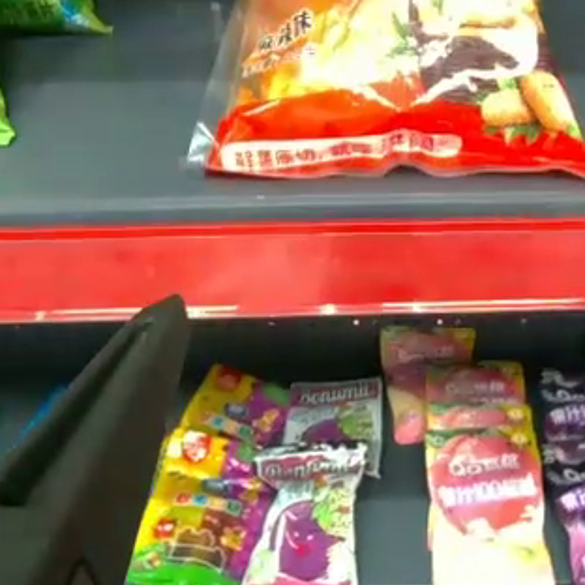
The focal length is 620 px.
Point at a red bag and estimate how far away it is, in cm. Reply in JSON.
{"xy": [402, 85], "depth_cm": 25.8}
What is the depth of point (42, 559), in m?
0.074
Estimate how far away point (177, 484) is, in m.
0.611
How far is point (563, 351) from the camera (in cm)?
73.6
